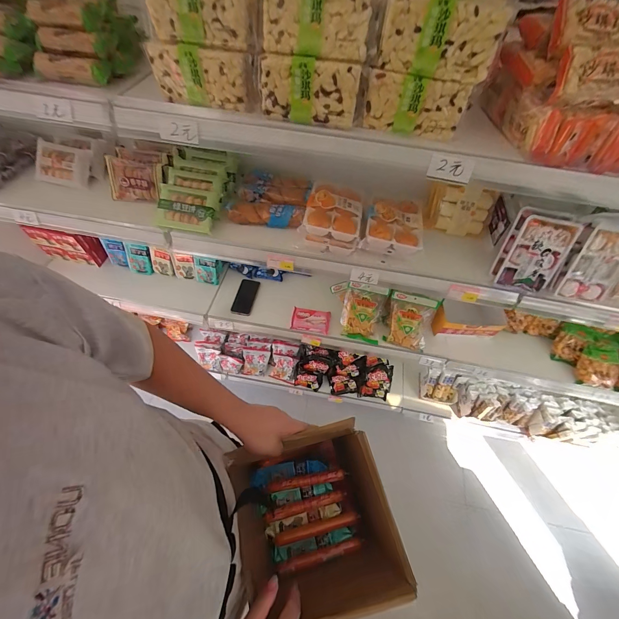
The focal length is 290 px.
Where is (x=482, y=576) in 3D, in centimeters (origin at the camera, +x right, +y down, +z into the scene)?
(80.2, 123.2, 135.2)

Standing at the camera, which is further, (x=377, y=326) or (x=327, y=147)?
(x=377, y=326)

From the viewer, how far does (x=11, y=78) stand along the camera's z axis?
542 mm

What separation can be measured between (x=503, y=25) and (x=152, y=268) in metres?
1.216

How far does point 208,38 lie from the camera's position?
469 mm

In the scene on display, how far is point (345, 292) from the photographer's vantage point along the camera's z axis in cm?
111.4

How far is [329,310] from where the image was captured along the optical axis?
1.134 m

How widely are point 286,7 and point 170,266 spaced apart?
0.945 metres

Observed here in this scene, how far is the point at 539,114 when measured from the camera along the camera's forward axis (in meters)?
0.430

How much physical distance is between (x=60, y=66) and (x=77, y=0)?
0.113 meters

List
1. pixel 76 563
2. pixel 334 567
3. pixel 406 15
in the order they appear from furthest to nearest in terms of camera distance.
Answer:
pixel 334 567 → pixel 406 15 → pixel 76 563

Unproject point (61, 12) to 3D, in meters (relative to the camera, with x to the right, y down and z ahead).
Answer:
(-0.457, -0.546, 0.538)

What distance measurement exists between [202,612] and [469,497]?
1618 millimetres

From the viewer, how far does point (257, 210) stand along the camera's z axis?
0.786 metres

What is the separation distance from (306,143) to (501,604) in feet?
6.344

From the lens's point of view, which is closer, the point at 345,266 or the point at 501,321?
the point at 345,266

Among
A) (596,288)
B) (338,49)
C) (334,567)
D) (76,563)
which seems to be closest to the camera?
(76,563)

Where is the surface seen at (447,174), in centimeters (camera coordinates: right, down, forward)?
(23.6, -23.2, 50.1)

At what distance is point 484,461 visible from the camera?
57.32 inches

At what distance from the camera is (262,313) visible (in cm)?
112.4

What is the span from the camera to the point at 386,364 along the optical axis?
1.500m

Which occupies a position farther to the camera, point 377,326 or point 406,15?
point 377,326

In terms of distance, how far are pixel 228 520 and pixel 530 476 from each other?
1687mm
